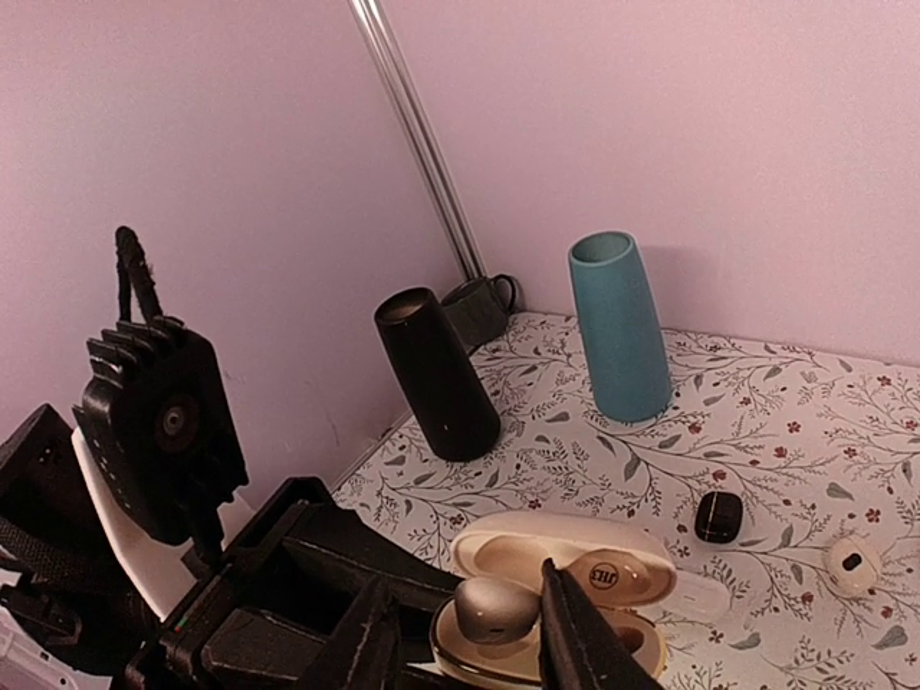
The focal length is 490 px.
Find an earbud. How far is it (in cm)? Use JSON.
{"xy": [496, 611], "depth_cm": 9.2}
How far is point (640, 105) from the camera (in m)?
0.501
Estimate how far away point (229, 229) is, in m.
0.565
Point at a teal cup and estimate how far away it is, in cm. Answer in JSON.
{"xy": [618, 328], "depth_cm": 48.5}
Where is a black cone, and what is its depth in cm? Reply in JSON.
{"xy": [439, 377], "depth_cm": 54.5}
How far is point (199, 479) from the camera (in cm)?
10.8
